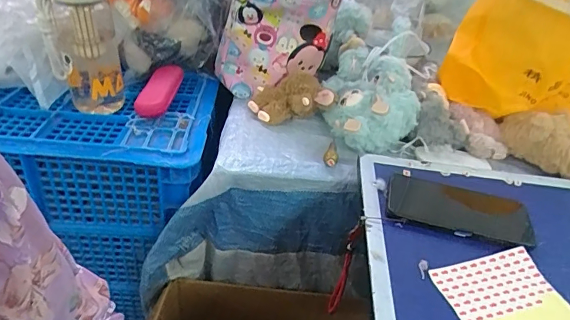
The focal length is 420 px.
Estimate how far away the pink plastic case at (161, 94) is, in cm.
68.2
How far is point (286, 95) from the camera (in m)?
0.661
